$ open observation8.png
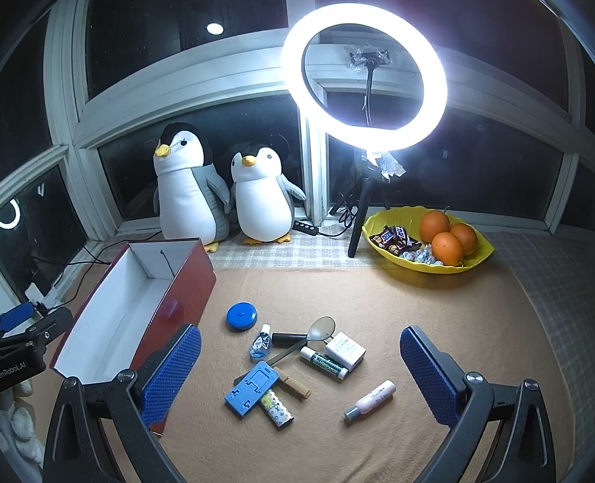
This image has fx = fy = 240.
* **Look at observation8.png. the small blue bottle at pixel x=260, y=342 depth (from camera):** 310 mm.
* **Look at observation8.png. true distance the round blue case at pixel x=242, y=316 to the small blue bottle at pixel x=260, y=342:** 62 mm.
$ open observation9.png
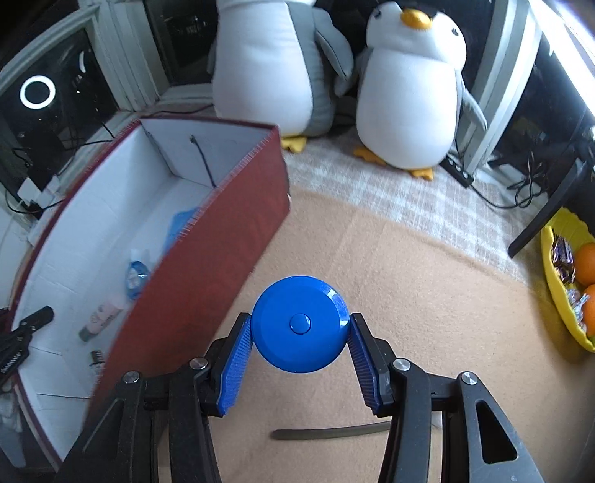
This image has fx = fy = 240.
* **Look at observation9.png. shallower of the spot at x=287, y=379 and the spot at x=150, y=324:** The spot at x=150, y=324.
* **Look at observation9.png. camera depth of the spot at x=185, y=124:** 183 mm.
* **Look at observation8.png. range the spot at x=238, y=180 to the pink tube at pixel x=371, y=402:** 453 mm.
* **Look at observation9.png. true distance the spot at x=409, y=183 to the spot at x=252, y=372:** 264 mm.
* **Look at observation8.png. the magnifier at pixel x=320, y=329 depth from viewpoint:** 322 mm.
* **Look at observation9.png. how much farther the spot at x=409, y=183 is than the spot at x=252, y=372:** 95 mm.
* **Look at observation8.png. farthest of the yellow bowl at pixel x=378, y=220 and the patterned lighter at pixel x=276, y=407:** The yellow bowl.
